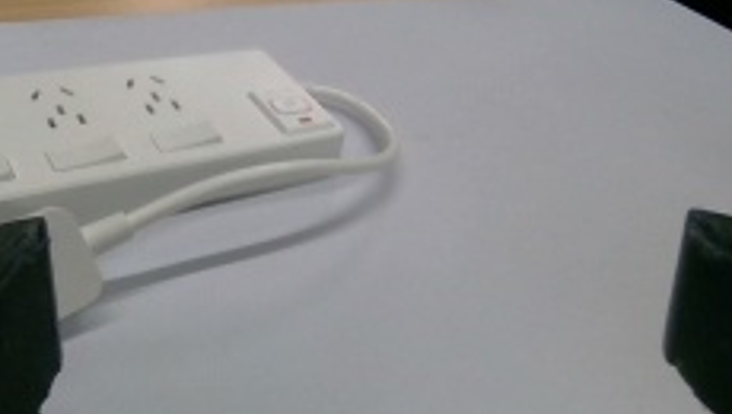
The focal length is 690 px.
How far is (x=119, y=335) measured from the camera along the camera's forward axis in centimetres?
23.6

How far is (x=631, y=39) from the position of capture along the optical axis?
59.5 cm

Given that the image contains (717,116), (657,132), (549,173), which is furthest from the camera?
(717,116)

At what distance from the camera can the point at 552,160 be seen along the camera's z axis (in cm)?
40.6

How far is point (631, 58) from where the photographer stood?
1.837 feet

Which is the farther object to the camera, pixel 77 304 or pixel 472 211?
pixel 472 211

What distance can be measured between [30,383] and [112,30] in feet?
1.210

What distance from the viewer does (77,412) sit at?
20.9 cm

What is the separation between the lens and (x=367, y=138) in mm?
378

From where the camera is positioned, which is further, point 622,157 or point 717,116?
point 717,116

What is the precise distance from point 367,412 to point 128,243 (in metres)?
0.116

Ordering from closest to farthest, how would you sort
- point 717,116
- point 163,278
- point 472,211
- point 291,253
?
point 163,278 < point 291,253 < point 472,211 < point 717,116

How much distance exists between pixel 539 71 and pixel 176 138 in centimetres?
29.7

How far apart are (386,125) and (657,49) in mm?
329

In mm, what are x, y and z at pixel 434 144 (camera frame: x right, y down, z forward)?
(37, -34, 389)

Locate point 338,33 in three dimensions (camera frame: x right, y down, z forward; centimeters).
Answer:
(-2.0, -12.0, 47.6)

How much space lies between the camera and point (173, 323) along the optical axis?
0.246 m

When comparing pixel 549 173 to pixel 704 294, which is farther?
pixel 549 173

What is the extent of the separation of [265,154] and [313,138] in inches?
1.03

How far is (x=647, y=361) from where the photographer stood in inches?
11.53

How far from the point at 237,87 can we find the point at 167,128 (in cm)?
5.4

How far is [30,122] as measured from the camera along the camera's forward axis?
10.86 inches

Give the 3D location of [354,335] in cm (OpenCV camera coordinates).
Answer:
(-0.5, 4.9, 26.4)
